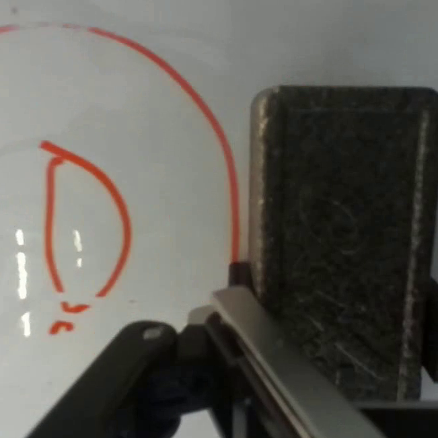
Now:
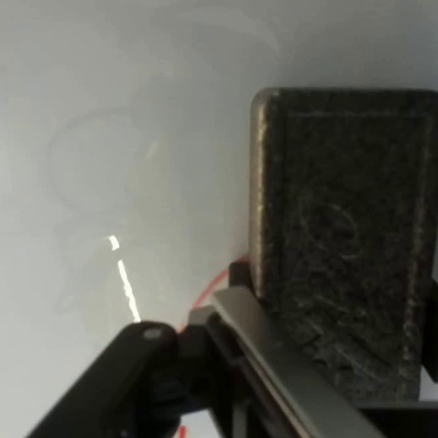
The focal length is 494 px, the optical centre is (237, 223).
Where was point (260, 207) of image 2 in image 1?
moved
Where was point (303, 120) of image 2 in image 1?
moved
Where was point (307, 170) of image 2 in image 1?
moved
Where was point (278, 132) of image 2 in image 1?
moved
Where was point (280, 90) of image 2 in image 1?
moved
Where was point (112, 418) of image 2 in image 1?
on the gripper
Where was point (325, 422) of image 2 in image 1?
on the gripper
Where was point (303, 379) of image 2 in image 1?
on the gripper
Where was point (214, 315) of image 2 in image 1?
on the gripper
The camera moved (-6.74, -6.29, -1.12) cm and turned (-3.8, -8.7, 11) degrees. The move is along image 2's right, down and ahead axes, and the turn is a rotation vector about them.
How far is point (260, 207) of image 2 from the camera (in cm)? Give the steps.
Match in image 1: it moved, so can't triangulate
Estimated depth ≈ 13.2 cm
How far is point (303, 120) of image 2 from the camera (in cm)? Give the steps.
Match in image 1: it moved, so can't triangulate
Estimated depth ≈ 12.7 cm
